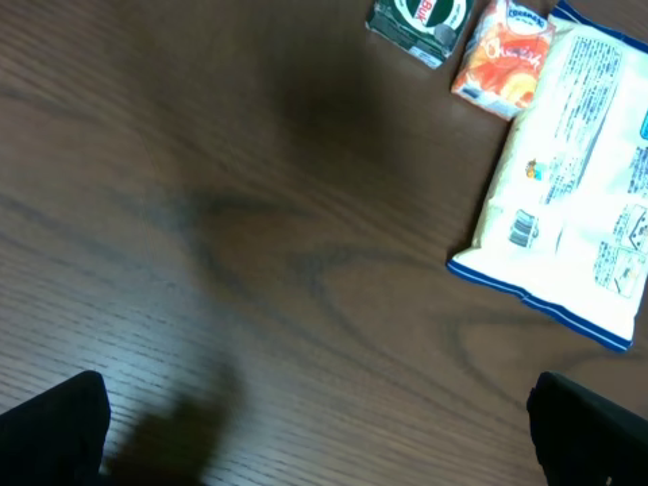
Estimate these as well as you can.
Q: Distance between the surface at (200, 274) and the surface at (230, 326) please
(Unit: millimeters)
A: Approximately 38 mm
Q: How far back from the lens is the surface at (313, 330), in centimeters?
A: Approximately 29 cm
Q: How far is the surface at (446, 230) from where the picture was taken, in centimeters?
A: Approximately 32 cm
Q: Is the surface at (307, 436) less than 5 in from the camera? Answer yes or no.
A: No
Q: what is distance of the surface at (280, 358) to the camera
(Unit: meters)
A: Approximately 0.29 m
